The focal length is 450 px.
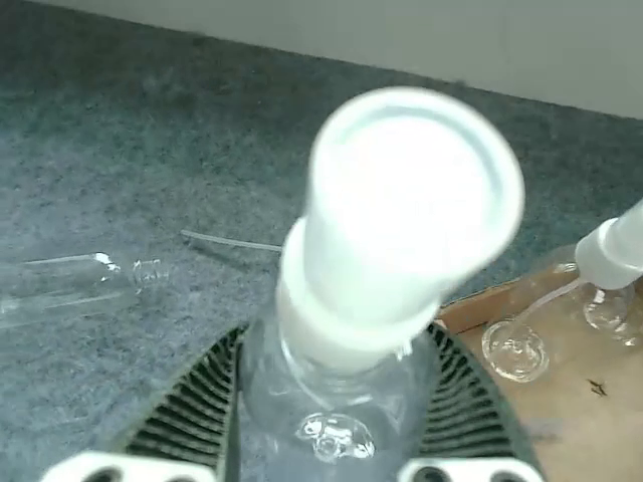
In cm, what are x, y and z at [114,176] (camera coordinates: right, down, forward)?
(-16.0, -4.8, 33.3)

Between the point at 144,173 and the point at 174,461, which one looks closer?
the point at 174,461

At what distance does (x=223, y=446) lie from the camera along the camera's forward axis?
81mm

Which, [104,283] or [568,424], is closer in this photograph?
[568,424]

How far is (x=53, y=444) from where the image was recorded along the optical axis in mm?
235

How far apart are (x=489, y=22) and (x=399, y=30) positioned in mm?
70

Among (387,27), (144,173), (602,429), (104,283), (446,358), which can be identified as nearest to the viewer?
(446,358)

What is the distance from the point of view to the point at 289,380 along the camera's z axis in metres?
0.092

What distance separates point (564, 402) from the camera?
0.251m

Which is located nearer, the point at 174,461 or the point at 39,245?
the point at 174,461

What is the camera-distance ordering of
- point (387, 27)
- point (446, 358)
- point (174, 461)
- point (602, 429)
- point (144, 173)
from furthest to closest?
point (387, 27) > point (144, 173) > point (602, 429) > point (446, 358) > point (174, 461)

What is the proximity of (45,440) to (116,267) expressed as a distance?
0.104 meters

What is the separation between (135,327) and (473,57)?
1.067 feet

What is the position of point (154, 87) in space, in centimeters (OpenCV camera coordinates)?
(-15.2, -13.1, 38.6)

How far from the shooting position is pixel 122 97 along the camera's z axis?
378 mm

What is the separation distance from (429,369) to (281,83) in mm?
342

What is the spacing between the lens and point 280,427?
0.316 feet

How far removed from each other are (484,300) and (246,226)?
0.531 feet

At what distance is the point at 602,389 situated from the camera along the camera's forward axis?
0.255 metres

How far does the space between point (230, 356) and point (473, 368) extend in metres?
0.053

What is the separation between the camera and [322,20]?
1.261 ft

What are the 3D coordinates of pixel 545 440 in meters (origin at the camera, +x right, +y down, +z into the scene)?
(0.112, 0.105, 0.240)

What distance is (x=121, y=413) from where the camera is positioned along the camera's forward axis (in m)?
0.244
